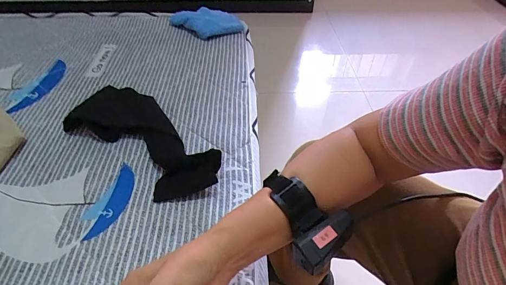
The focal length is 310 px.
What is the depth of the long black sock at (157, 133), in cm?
47.4
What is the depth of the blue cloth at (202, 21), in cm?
75.6
